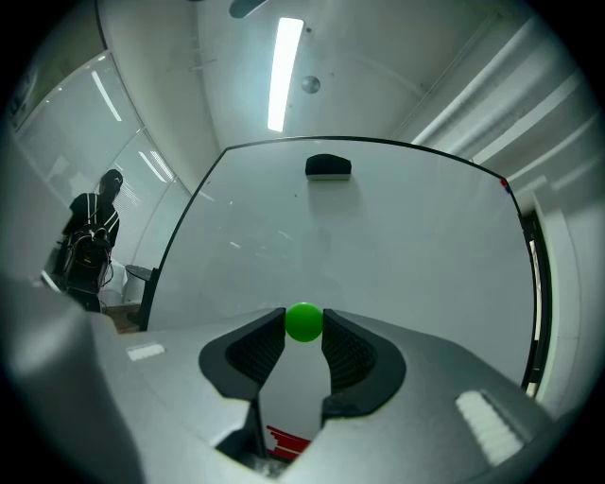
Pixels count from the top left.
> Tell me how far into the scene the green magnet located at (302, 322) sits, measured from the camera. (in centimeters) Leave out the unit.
10.4
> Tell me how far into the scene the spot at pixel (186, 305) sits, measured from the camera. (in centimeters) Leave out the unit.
29.8
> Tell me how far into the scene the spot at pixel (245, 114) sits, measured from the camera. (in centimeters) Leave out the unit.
178.0
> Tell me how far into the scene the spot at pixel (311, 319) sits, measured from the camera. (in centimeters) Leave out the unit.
10.4
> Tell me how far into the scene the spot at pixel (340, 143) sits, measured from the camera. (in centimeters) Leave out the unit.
40.7
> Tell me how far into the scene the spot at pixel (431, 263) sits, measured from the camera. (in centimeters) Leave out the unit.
22.8
